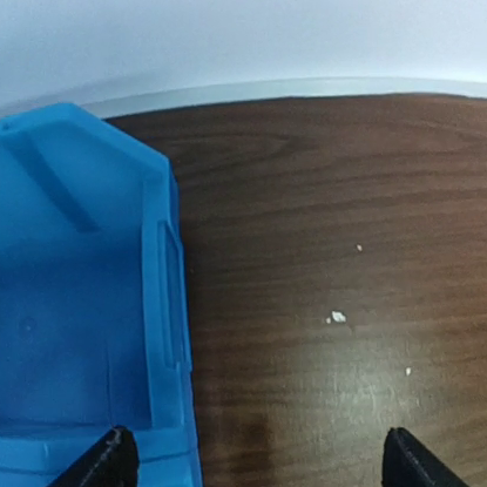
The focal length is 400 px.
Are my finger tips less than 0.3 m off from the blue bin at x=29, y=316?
Yes
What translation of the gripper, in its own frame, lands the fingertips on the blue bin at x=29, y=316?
0.155 m left / 0.053 m down / 0.131 m forward
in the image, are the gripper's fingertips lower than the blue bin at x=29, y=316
Yes
